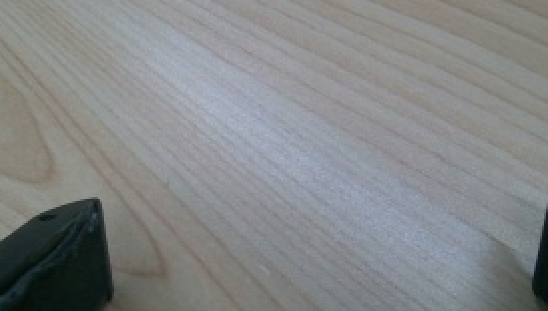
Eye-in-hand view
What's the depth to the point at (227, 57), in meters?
0.129 meters.
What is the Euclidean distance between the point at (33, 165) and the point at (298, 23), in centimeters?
8.4 centimeters.
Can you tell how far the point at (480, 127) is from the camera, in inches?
4.5 inches.
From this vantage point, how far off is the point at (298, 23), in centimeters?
13.4 centimeters.
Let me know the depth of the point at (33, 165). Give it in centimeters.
11.3 centimeters.
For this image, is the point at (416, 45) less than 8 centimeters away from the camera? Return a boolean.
False
